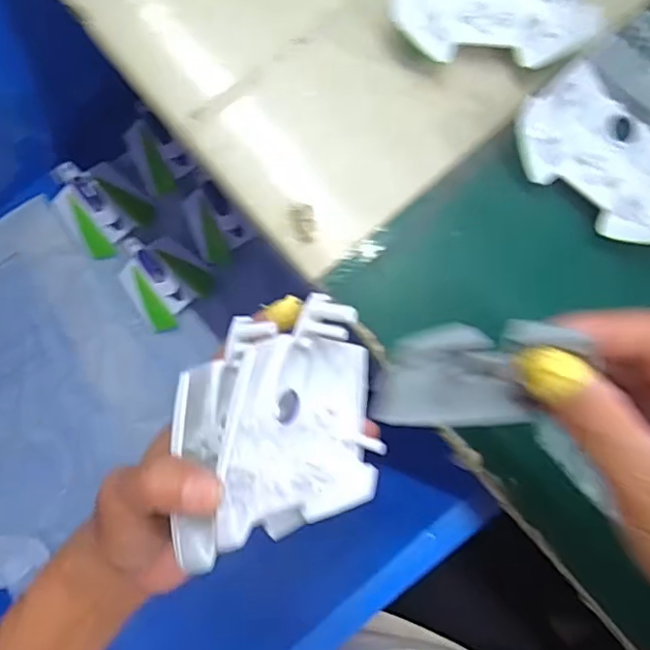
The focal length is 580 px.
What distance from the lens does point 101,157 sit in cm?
63.4

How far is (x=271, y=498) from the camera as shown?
271 mm

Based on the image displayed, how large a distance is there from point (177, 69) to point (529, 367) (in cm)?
23.0

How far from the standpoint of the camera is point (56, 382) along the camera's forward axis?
66.9cm

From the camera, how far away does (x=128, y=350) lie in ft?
2.196

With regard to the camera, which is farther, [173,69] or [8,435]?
[8,435]

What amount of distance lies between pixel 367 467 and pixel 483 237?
138 millimetres

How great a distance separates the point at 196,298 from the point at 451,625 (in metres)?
0.411

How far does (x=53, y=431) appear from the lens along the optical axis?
67.0 cm

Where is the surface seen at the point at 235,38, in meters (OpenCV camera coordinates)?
(-0.049, -0.155, 0.305)

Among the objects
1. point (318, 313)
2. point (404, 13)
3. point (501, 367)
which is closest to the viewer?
point (501, 367)

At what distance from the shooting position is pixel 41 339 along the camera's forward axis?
2.170 feet

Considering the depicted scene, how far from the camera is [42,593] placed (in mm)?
278

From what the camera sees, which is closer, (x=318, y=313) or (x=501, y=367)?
(x=501, y=367)

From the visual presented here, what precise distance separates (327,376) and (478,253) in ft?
0.366

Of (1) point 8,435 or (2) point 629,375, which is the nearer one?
(2) point 629,375

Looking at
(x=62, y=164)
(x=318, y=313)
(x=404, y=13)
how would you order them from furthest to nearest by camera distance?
(x=62, y=164) > (x=404, y=13) > (x=318, y=313)

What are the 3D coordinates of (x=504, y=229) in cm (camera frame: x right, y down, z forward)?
(9.7, -5.2, 31.8)

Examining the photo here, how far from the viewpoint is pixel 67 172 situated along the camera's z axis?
626 millimetres

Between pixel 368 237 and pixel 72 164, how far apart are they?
0.454 metres

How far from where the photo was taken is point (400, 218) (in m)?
0.317

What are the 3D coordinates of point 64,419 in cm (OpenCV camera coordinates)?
(-30.5, 10.9, 67.0)
